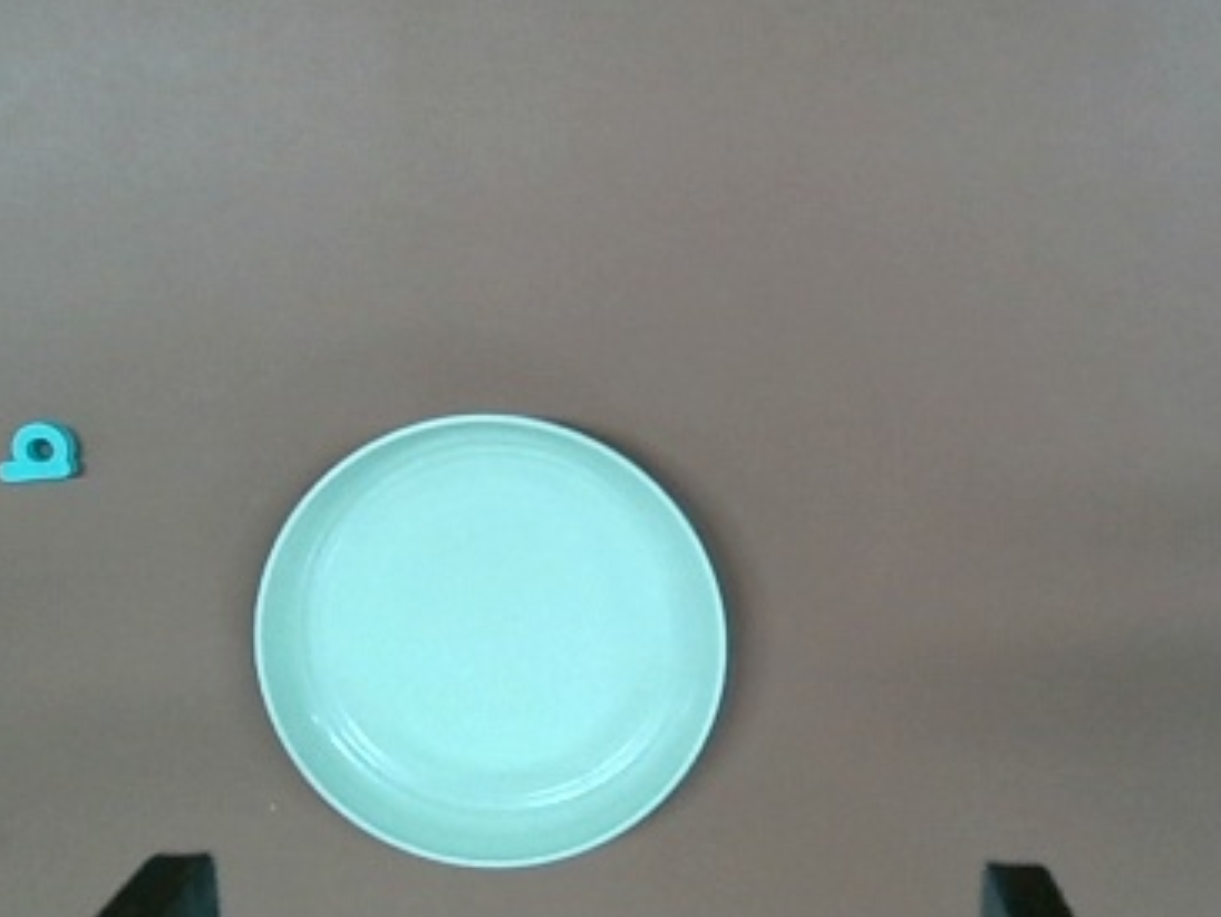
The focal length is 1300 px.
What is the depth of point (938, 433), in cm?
55.5
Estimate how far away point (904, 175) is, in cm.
54.0
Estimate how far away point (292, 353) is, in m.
0.553
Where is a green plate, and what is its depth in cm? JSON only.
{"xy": [490, 637], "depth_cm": 56.6}
